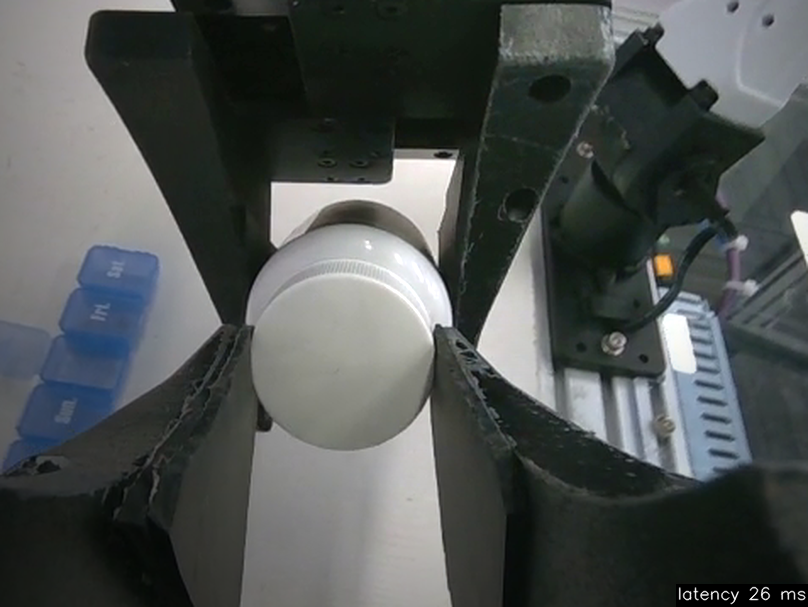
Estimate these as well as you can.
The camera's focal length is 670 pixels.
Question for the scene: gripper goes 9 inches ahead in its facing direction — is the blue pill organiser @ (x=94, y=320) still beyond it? no
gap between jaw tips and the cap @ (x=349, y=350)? roughly 0.5 inches
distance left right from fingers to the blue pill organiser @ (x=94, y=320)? left: 5.2 inches
